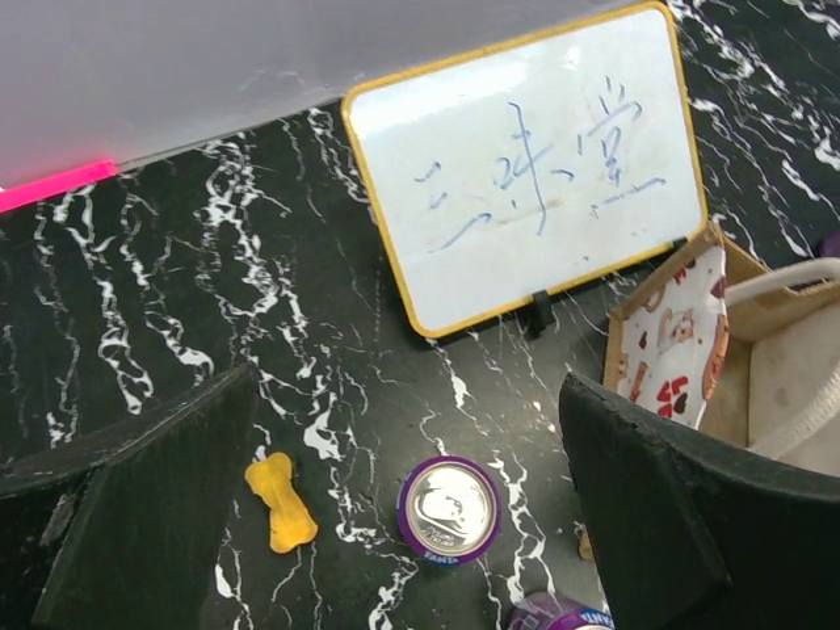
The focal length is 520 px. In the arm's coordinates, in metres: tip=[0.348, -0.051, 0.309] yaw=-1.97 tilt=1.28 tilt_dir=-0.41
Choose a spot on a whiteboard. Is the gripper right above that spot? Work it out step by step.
Whiteboard: pixel (529, 164)
Spot straight below the gripper: (399, 486)
Gap right in the picture ≈ 0.107 m
Gap up in the picture ≈ 0.251 m
Picture right, in the arm's axes = (cos(yaw), sin(yaw)) = (cos(-1.97), sin(-1.97)) = (-0.389, -0.921)
Picture up, in the arm's axes = (-sin(yaw), cos(yaw)) = (0.921, -0.389)
Move = gap right · picture right + gap up · picture up = 0.107 · (-0.389, -0.921) + 0.251 · (0.921, -0.389) = (0.190, -0.196) m
Target = tip + move = (0.348, -0.051) + (0.190, -0.196) = (0.538, -0.247) m
Distance to move = √(0.190² + (-0.196)²) = 0.273 m
Lined up (within 0.02 m)? 0.273 ≥ 0.02, so no
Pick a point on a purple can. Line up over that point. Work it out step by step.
Purple can: pixel (448, 504)
Spot straight below the gripper: (399, 486)
Gap right in the picture ≈ 0.030 m
Gap up in the picture ≈ -0.021 m
Picture right, in the arm's axes = (cos(yaw), sin(yaw)) = (cos(-1.97), sin(-1.97)) = (-0.389, -0.921)
Picture up, in the arm's axes = (-sin(yaw), cos(yaw)) = (0.921, -0.389)
Move = gap right · picture right + gap up · picture up = 0.030 · (-0.389, -0.921) + (-0.021) · (0.921, -0.389) = (-0.031, -0.019) m
Target = tip + move = (0.348, -0.051) + (-0.031, -0.019) = (0.317, -0.070) m
Distance to move = √((-0.031)² + (-0.019)²) = 0.036 m
Lined up before the move (within 0.02 m)? 0.036 ≥ 0.02, so no
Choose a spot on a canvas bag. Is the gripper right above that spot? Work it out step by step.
Canvas bag: pixel (718, 348)
Spot straight below the gripper: (399, 486)
Gap right in the picture ≈ 0.192 m
Gap up in the picture ≈ 0.066 m
Picture right, in the arm's axes = (cos(yaw), sin(yaw)) = (cos(-1.97), sin(-1.97)) = (-0.389, -0.921)
Picture up, in the arm's axes = (-sin(yaw), cos(yaw)) = (0.921, -0.389)
Move = gap right · picture right + gap up · picture up = 0.192 · (-0.389, -0.921) + 0.066 · (0.921, -0.389) = (-0.014, -0.203) m
Target = tip + move = (0.348, -0.051) + (-0.014, -0.203) = (0.334, -0.254) m
Distance to move = √((-0.014)² + (-0.203)²) = 0.203 m
Lined up (within 0.02 m)? 0.203 ≥ 0.02, so no
